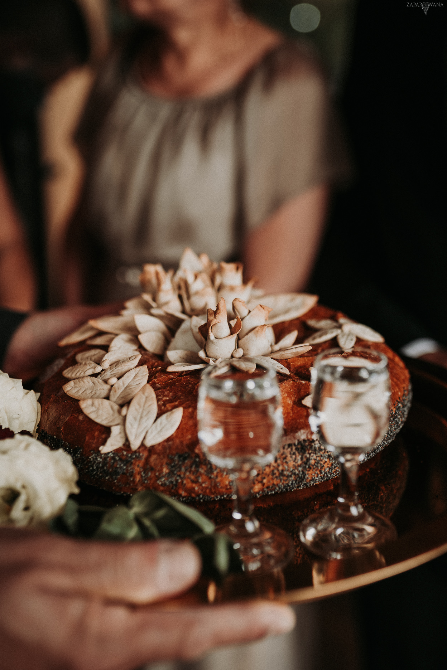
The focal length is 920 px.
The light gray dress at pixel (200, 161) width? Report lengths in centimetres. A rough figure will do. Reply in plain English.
Side to side, the width of the light gray dress at pixel (200, 161) is about 36 centimetres.
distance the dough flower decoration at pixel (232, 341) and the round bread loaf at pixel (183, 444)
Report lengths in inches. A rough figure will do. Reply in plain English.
distance from the dough flower decoration at pixel (232, 341) to the round bread loaf at pixel (183, 444) is roughly 3 inches
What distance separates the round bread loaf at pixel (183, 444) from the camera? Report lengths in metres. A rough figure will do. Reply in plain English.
The distance from the camera to the round bread loaf at pixel (183, 444) is 0.66 metres.
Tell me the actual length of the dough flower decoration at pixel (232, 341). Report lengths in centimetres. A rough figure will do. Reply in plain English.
Physically, the dough flower decoration at pixel (232, 341) is about 11 centimetres in length.
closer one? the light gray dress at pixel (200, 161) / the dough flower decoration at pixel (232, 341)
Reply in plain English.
When the light gray dress at pixel (200, 161) and the dough flower decoration at pixel (232, 341) are compared by distance to the camera, the closer is the dough flower decoration.
